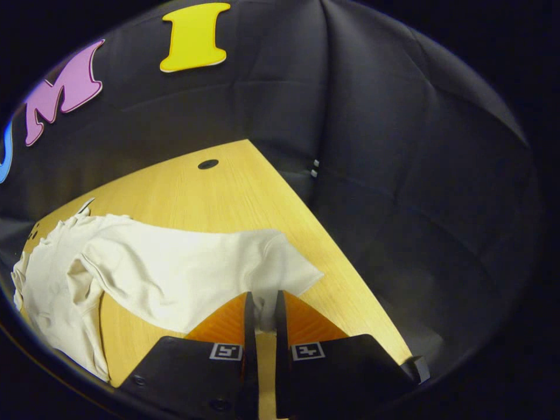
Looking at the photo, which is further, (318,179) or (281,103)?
(318,179)

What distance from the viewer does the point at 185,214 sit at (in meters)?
0.295

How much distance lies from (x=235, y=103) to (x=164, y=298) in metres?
0.574

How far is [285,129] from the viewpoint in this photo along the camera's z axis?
1.861ft

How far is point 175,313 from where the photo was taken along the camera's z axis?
5.50 inches

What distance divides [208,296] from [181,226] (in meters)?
0.159

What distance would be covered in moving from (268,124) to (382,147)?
0.362 meters

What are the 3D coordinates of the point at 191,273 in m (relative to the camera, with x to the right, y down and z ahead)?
(-0.095, 0.079, 0.178)

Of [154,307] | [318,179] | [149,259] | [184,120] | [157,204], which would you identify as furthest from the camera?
[318,179]

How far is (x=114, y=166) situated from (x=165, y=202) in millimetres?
345

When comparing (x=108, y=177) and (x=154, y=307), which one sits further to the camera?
(x=108, y=177)

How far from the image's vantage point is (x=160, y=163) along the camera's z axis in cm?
50.6

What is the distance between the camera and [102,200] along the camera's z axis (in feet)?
1.189

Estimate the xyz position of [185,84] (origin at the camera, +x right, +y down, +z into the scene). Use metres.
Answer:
(-0.241, -0.387, 0.347)

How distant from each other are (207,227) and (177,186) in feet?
0.611

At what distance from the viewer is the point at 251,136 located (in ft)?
1.941

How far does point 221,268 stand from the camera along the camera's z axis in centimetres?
18.4

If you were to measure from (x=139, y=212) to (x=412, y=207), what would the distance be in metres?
0.620

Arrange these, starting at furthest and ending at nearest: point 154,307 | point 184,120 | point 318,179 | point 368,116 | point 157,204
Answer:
point 318,179 > point 184,120 > point 368,116 > point 157,204 > point 154,307

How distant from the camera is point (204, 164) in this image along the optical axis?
462mm

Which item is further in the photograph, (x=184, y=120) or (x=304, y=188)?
(x=304, y=188)

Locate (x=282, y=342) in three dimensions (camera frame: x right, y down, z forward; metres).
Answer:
(0.003, 0.072, 0.070)

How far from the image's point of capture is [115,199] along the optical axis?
14.20 inches
